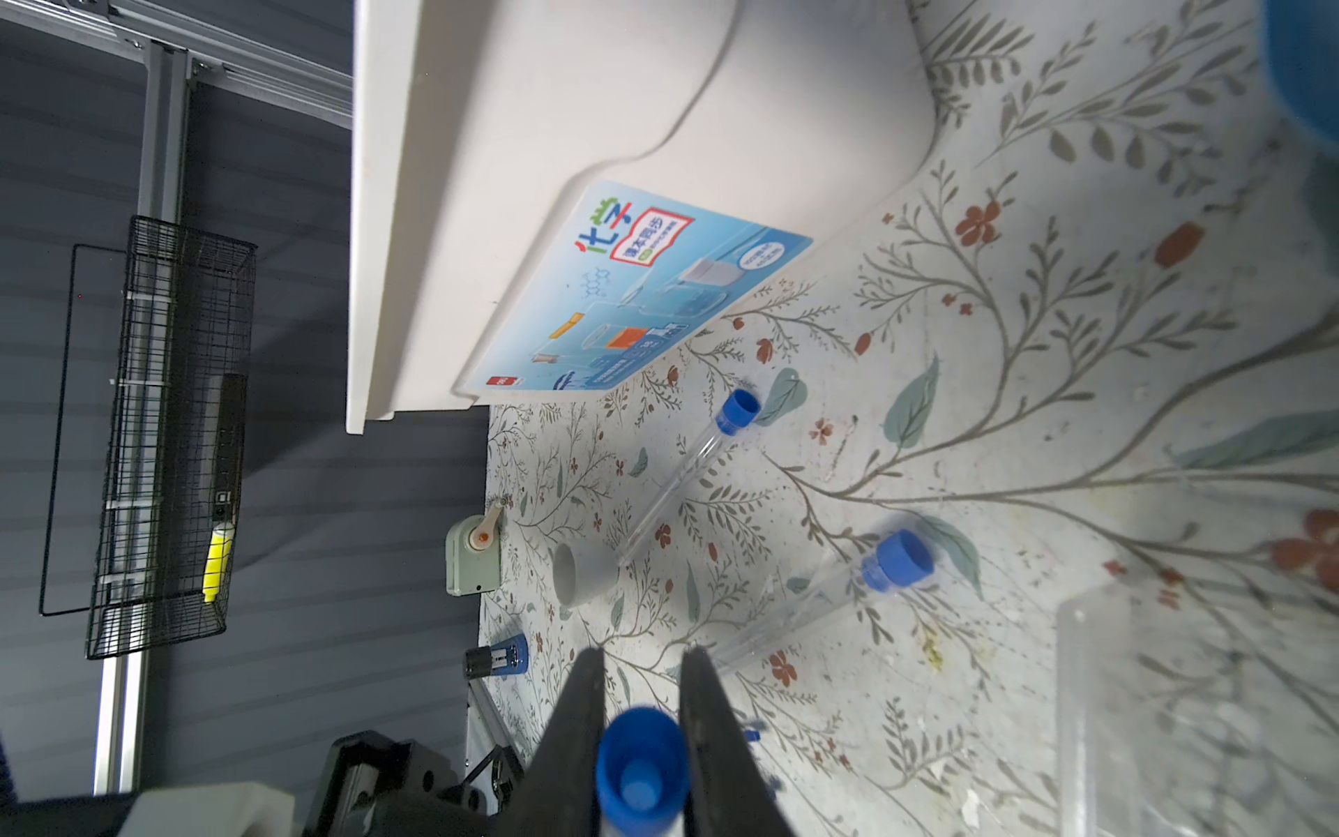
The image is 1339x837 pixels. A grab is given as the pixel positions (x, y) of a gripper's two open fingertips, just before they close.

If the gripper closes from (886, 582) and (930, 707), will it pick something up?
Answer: No

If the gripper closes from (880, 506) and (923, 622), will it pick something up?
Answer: Yes

